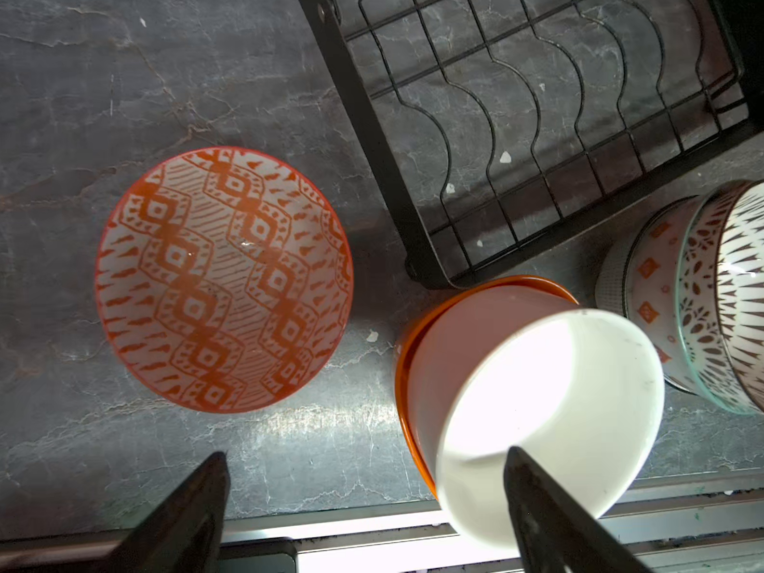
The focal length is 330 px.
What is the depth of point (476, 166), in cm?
24.0
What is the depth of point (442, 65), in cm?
23.6
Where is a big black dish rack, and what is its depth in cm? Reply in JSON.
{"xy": [529, 108], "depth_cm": 24.4}
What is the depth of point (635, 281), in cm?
18.3
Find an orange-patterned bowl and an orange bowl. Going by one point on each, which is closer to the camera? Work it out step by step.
Orange-patterned bowl: at (223, 280), depth ≈ 19.6 cm
Orange bowl: at (420, 326), depth ≈ 16.1 cm
Comparison: 16.1 < 19.6
Closer to the camera: orange bowl
